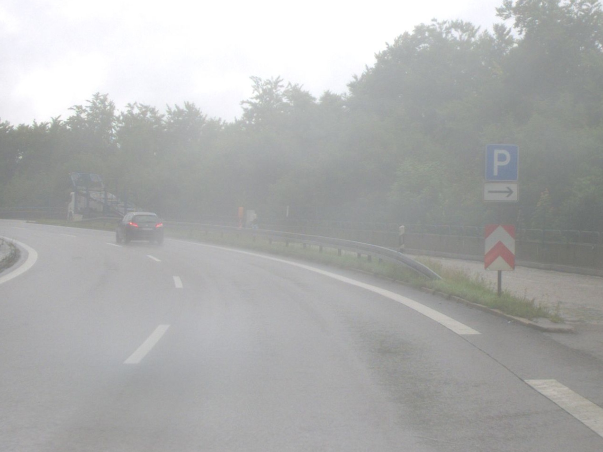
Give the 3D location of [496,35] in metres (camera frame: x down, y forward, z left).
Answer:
(-3.09, 26.45, -3.19)

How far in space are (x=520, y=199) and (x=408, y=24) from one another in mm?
3407

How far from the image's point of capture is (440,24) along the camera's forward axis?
2661cm

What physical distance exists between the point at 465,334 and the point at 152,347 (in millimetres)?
9092

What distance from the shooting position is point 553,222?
87.0 ft

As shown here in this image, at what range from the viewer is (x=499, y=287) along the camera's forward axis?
87.2ft

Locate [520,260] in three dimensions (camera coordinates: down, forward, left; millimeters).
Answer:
(558, 26580, -3603)

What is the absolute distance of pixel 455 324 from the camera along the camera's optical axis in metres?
26.6

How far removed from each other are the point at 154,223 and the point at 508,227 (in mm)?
47825

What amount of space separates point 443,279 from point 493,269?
6479mm

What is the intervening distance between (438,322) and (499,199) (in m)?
2.23

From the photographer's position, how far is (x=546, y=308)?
23024mm

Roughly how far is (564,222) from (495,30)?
332 cm

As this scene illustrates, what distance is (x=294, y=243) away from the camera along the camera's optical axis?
2678cm

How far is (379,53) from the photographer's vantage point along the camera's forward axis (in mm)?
26725

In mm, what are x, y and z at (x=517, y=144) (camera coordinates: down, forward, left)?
(-1334, 26657, -3558)

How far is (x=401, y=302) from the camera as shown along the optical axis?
26.7 m

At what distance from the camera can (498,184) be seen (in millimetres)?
26462
